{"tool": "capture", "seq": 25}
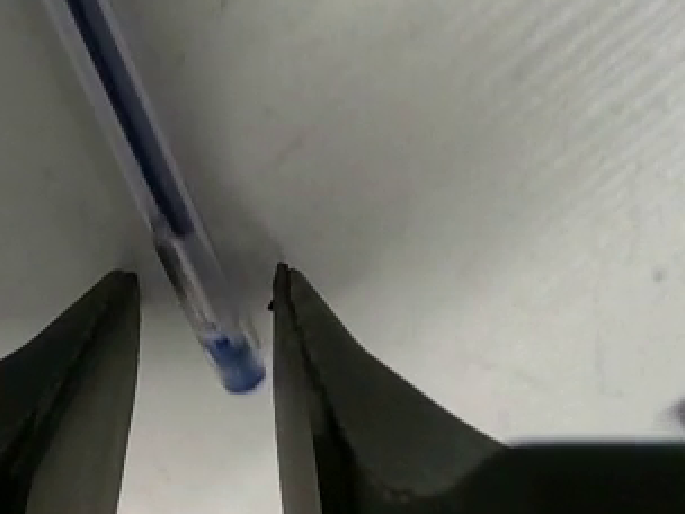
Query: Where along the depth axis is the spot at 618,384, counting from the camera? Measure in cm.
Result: Approx. 18.5 centimetres.
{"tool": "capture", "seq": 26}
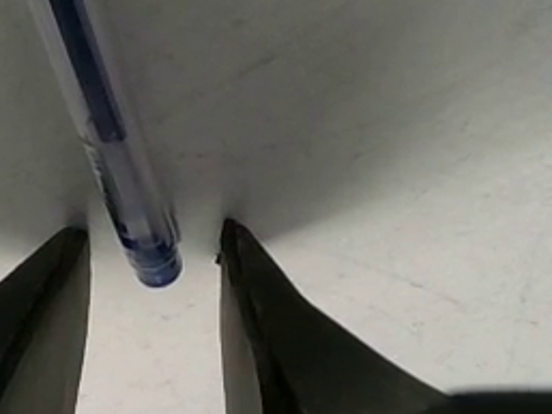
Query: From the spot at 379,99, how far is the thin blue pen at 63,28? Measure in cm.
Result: Approx. 4.7 centimetres.
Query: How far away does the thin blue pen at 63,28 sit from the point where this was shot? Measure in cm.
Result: Approx. 10.6 centimetres.
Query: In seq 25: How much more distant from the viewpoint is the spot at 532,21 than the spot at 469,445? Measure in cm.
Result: Approx. 5.0 centimetres.
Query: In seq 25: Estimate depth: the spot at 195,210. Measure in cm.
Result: Approx. 13.9 centimetres.
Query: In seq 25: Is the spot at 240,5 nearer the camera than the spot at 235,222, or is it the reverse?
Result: The spot at 240,5.
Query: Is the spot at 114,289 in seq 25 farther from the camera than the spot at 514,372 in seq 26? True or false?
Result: False.
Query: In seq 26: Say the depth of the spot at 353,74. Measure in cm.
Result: Approx. 12.0 centimetres.
